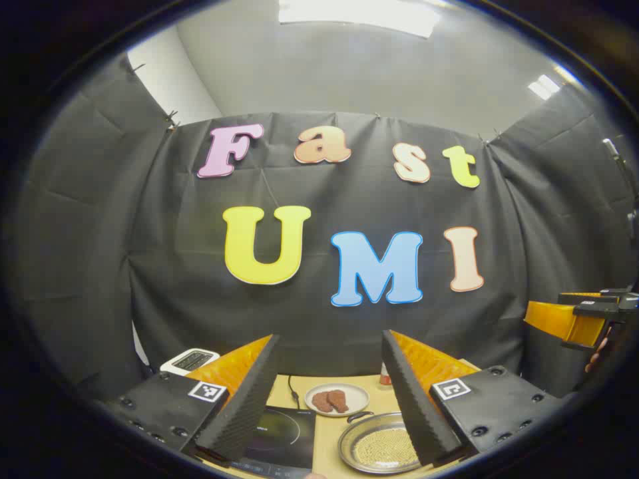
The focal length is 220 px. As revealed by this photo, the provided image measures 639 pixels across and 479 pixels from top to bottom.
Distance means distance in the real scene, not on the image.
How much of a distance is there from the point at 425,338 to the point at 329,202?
2.571 ft

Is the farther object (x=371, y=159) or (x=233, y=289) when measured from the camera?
(x=371, y=159)

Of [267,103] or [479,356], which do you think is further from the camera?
[267,103]

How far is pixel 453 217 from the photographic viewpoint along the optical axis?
32.93 inches

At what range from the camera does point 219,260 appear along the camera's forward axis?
78.6 centimetres

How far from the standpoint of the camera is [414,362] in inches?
3.75

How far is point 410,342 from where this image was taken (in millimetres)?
120

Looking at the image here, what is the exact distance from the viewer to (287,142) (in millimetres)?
894

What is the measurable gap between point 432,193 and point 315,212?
21.37 inches

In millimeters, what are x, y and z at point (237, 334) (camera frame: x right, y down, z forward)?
(-342, 443, 749)

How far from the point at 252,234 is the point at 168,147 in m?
0.799

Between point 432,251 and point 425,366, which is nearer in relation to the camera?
point 425,366

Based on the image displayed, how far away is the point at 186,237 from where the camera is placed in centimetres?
79.2

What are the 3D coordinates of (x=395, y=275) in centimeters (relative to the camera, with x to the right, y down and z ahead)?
(29.9, 16.0, 79.6)

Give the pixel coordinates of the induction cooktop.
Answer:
(287,436)

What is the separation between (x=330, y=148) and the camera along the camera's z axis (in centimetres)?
90.1

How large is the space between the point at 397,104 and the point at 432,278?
6.500ft

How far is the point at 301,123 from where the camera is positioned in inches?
36.57
